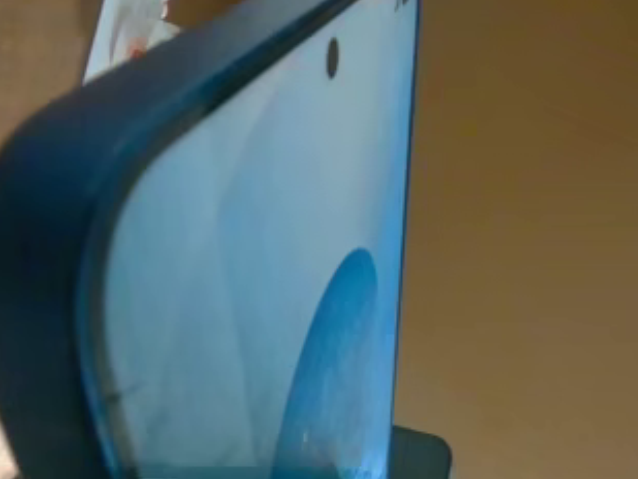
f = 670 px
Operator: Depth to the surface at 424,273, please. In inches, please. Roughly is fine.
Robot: Looks like 33 inches.
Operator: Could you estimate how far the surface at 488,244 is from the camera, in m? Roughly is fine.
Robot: Around 0.81 metres.
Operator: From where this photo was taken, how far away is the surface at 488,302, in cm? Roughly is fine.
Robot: I'd estimate 82 centimetres.
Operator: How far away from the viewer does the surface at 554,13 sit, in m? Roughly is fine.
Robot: Roughly 0.75 metres from the viewpoint.
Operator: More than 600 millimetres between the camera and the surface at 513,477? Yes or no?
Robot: Yes
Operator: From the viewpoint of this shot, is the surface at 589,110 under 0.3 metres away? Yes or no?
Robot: No
